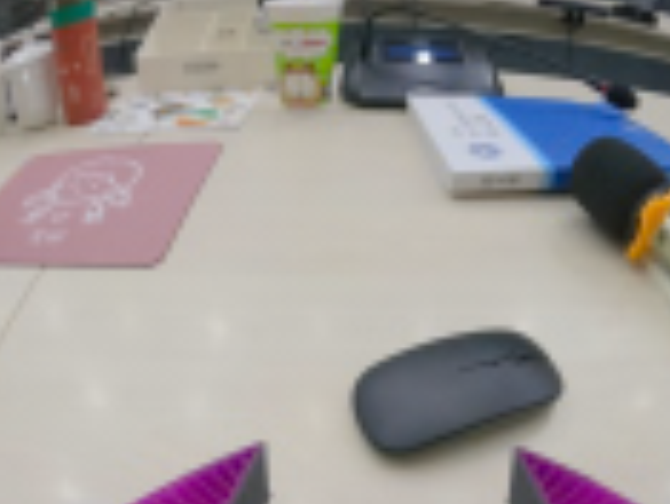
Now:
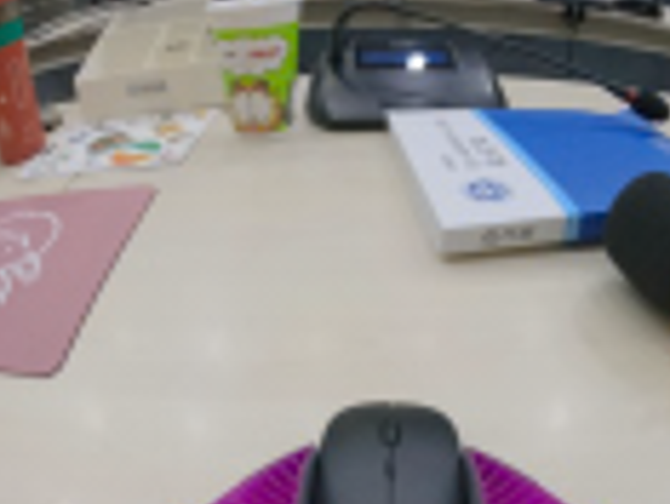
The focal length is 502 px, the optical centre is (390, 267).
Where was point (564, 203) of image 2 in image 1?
[542, 161]
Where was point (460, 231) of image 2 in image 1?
[465, 175]
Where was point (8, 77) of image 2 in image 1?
[81, 48]
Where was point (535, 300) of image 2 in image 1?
[518, 226]
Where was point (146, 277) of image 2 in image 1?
[226, 202]
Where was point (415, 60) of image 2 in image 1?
[429, 54]
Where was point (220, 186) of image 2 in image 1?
[276, 144]
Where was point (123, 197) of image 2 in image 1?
[195, 149]
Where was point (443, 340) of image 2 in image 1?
[452, 245]
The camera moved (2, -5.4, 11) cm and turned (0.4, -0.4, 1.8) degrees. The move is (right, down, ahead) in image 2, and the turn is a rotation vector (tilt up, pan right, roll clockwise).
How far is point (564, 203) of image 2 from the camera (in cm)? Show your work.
In image 1: (542, 161)
Lens distortion: too large to triangulate
Depth by eye ≈ 32.0 cm
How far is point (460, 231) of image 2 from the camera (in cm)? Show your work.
In image 1: (465, 175)
Lens distortion: small
With the camera's turn undone = (465, 175) rotated by (-0.4, 0.4, -1.8) degrees = (466, 176)
Shift in y = 176 - 231 = -55 px
Pixels from centre = 176 - 267 = -91 px
Depth = (focal length * move down - pixels from centre * move ahead) / shift = (502 * (-5.4) - (-91) * 11) / (-55) = (-2710.8 - (-1001)) / (-55) = -1709.8 / (-55) = 31.1 cm
